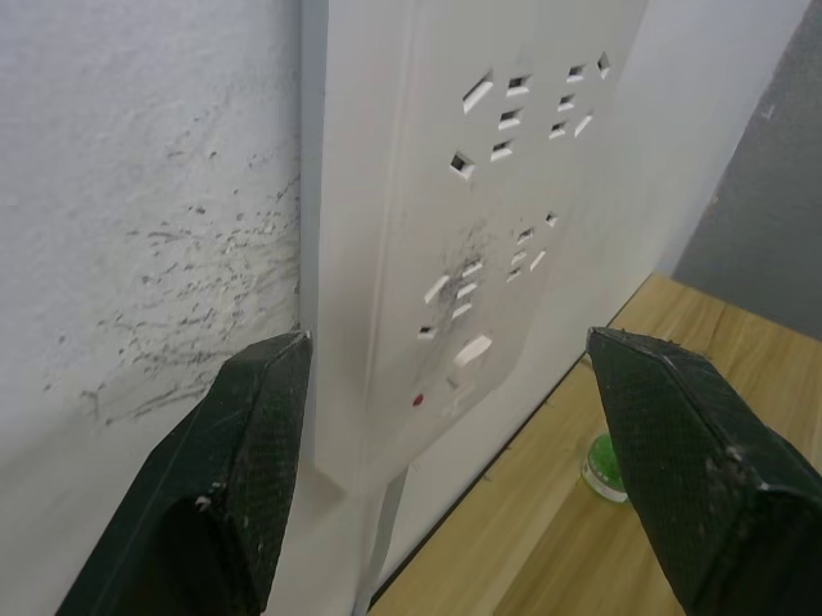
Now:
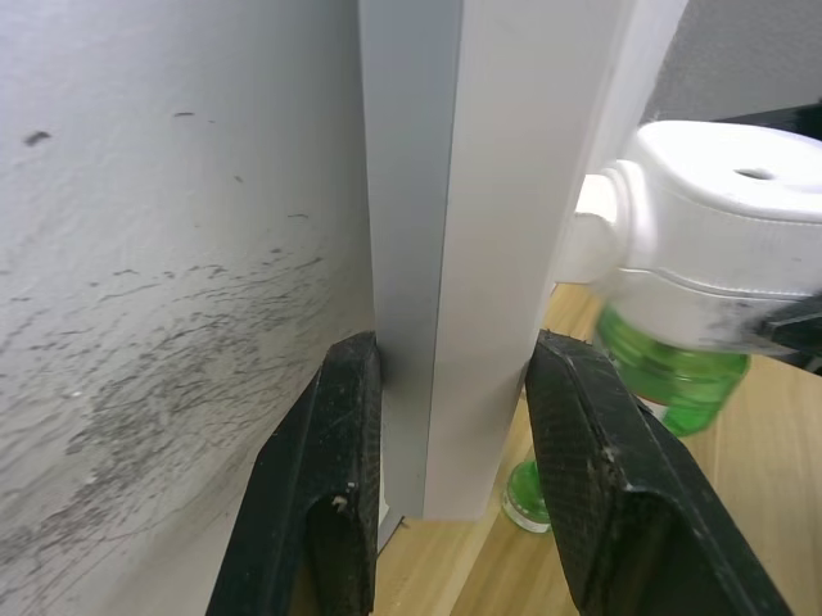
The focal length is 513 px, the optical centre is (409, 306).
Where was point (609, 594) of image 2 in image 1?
on the gripper
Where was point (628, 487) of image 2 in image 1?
on the gripper
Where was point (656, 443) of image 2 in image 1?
on the gripper
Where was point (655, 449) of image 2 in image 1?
on the gripper
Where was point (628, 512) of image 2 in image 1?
on the gripper
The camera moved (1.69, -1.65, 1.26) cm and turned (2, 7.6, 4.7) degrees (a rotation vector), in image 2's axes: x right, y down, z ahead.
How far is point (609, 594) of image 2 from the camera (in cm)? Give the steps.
Same point in image 1: it moves with the camera, so can't triangulate
Depth ≈ 6.6 cm
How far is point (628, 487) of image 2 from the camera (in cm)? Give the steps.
Same point in image 1: it moves with the camera, so can't triangulate
Depth ≈ 5.9 cm
